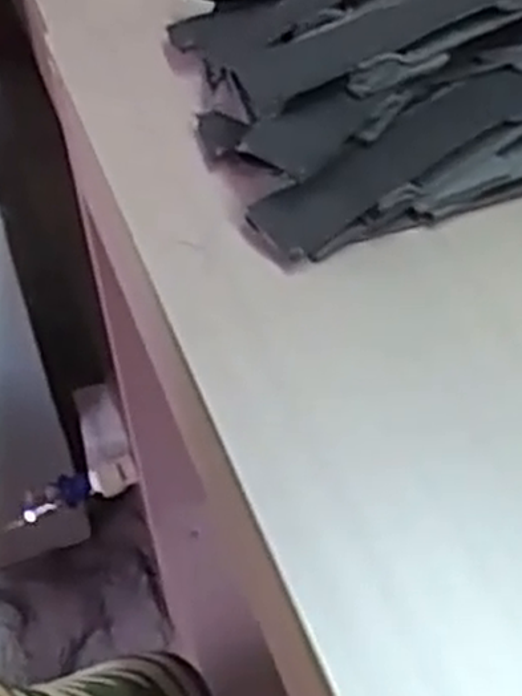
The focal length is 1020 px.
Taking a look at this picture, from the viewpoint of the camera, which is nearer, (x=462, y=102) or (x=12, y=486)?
(x=462, y=102)

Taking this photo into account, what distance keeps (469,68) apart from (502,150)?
0.162 feet

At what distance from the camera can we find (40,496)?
1050mm

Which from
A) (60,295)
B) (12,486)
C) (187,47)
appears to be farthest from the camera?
(60,295)

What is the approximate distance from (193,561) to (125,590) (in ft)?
0.777

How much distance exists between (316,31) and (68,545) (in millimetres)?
875

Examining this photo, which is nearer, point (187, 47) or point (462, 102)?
point (462, 102)

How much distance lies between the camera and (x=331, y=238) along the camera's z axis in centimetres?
49.5

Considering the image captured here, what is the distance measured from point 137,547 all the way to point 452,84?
0.867 meters

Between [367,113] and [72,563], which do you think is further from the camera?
[72,563]

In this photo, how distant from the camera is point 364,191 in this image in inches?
19.61

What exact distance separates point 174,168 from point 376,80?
115.5cm

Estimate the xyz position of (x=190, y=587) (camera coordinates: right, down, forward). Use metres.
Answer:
(-0.072, 0.245, 1.042)

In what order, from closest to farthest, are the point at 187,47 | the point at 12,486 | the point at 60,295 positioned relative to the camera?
the point at 187,47 < the point at 12,486 < the point at 60,295

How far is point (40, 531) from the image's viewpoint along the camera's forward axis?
4.110ft

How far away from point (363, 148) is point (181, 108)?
108.7 cm

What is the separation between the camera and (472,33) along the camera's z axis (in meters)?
0.512

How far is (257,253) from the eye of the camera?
19.59 inches

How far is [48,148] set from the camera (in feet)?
5.731

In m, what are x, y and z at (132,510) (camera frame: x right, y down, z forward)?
(-0.160, 0.202, 1.270)

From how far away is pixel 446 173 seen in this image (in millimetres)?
506

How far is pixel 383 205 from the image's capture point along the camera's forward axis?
19.42 inches

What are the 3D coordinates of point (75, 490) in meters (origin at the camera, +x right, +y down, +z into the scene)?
(-0.191, 0.146, 1.048)
